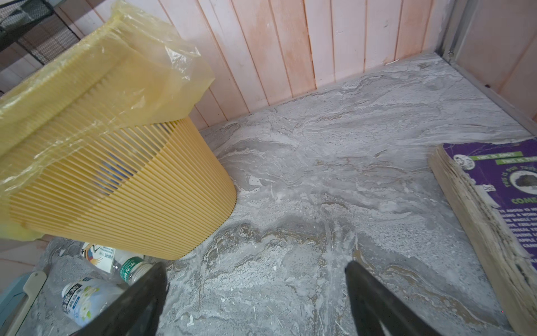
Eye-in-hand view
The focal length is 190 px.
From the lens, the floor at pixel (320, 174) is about 34.9 centimeters away.
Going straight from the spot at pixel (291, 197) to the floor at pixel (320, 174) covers 6.7 centimeters.
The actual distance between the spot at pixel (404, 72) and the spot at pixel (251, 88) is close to 35.4 centimeters.
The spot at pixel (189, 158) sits 26.1 centimeters from the camera.
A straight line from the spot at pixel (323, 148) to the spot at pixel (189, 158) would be 25.7 centimeters long.
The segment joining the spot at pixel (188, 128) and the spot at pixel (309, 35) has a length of 35.9 centimeters.
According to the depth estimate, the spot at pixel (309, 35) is 43.1 centimeters from the camera.
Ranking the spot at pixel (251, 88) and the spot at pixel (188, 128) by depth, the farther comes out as the spot at pixel (251, 88).
